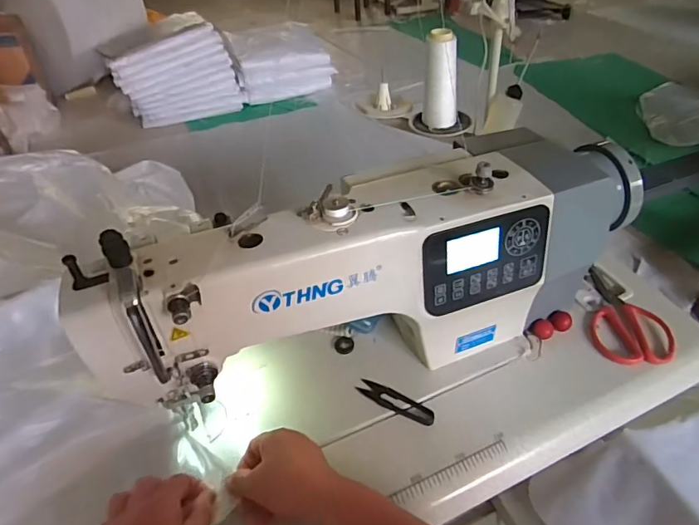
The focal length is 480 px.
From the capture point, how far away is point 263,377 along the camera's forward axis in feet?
2.008

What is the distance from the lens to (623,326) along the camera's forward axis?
0.616 m

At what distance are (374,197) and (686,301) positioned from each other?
67.27 inches

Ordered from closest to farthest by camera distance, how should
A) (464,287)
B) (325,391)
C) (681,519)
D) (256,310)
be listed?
(256,310), (464,287), (325,391), (681,519)

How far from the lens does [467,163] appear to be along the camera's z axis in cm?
52.3

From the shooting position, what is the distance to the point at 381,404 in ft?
1.865

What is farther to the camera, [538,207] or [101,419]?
[101,419]

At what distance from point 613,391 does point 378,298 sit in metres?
0.314

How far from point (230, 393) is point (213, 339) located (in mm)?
170

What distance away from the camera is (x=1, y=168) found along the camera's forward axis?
53.91 inches

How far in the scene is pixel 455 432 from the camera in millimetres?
535

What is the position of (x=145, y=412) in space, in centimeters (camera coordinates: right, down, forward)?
(-21.8, 16.1, 56.0)

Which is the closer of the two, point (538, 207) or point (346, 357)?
point (538, 207)

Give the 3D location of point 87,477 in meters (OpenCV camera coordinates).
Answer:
(-0.262, 0.216, 0.532)

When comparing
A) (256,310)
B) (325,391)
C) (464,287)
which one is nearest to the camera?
(256,310)

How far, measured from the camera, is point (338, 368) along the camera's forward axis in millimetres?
613

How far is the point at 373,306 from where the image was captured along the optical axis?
0.488 m

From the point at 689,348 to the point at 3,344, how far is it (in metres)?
0.816

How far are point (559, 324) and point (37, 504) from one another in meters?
0.611

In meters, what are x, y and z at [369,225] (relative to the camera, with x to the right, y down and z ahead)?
(0.021, -0.036, 0.453)

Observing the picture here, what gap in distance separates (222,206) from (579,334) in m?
1.996

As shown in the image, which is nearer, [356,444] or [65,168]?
[356,444]

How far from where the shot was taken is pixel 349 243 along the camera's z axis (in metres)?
0.445
